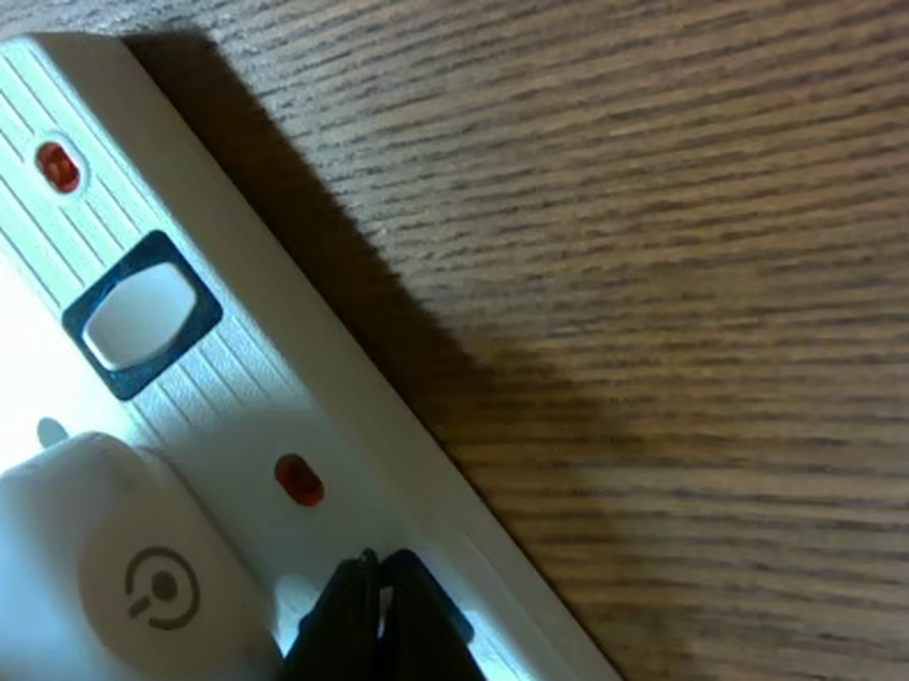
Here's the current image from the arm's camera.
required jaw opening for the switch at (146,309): 1 cm
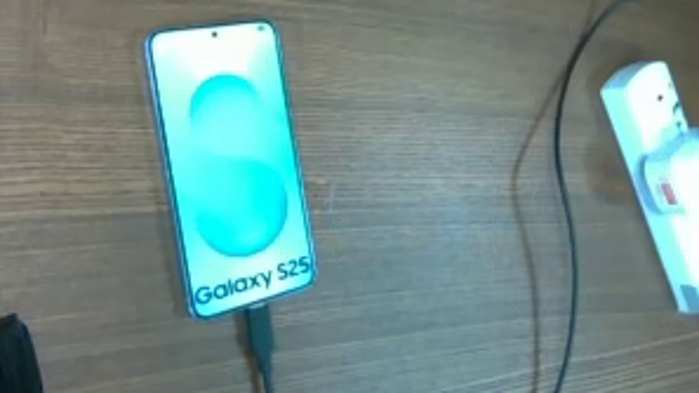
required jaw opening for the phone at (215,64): 7 cm
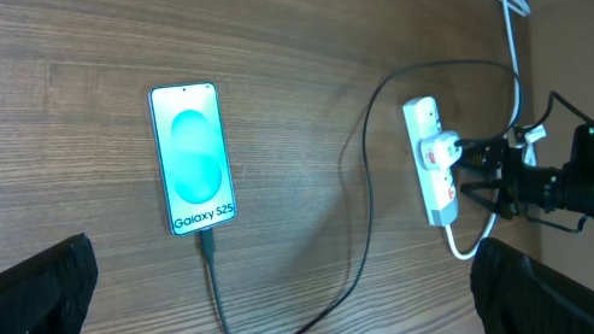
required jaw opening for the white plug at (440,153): 6 cm
